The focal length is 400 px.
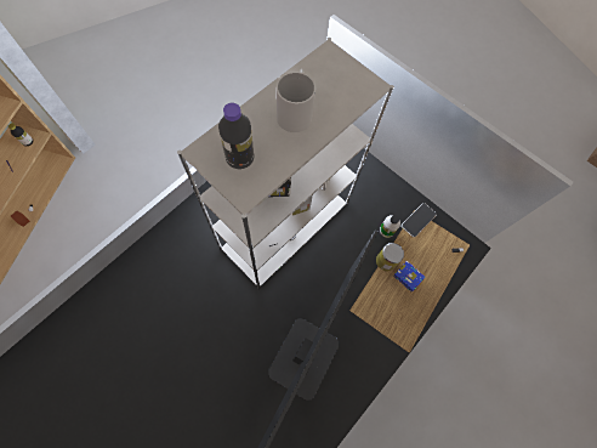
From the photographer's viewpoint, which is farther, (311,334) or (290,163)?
(311,334)

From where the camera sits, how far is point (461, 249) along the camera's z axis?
1509 mm

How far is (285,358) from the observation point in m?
1.348

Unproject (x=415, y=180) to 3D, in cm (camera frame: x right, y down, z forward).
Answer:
(53.3, -20.0, 182.6)

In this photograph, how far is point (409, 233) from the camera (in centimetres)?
152.8

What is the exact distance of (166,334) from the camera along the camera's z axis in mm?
1367

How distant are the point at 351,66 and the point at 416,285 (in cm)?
82.2

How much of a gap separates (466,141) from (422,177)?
353 mm

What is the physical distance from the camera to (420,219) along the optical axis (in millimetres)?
1550

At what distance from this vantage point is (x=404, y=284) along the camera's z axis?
57.09 inches

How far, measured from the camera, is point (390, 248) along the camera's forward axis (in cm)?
139.4

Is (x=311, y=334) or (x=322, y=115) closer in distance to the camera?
(x=322, y=115)

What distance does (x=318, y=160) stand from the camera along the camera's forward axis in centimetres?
110.6

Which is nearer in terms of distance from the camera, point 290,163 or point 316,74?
point 290,163

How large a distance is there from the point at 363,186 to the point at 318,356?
26.15 inches

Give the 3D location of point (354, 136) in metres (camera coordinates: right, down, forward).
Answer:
(0.162, -0.249, 1.140)

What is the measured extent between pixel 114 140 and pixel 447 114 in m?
2.049
